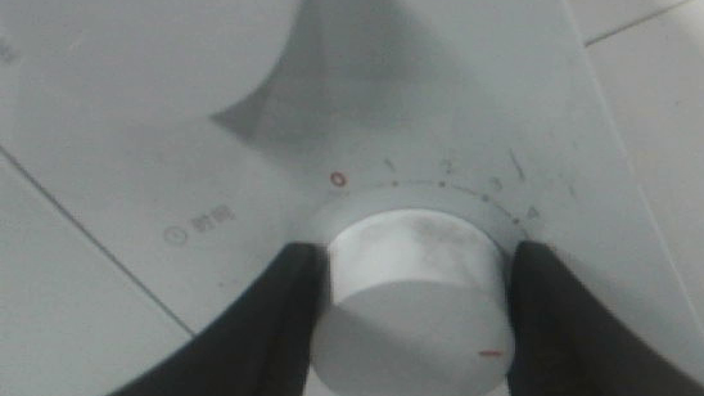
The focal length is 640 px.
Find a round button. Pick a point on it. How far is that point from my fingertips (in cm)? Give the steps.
Where the fingertips would meet: pixel (439, 342), depth: about 11.6 cm
Round button: pixel (413, 341), depth: about 10.6 cm
Ahead = object depth - fingertip depth = 10.6 - 11.6 = -1.0 cm
Right of the fingertips: about -0.5 cm
Down from the fingertips: about -0.3 cm
Straight-line distance = sqrt(ahead^2 + right^2 + down^2) = sqrt((-1.0)^2 + (-0.5)^2 + (-0.3)^2) = 1.2 cm
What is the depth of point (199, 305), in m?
0.126
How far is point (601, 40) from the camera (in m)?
0.363
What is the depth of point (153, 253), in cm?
11.9
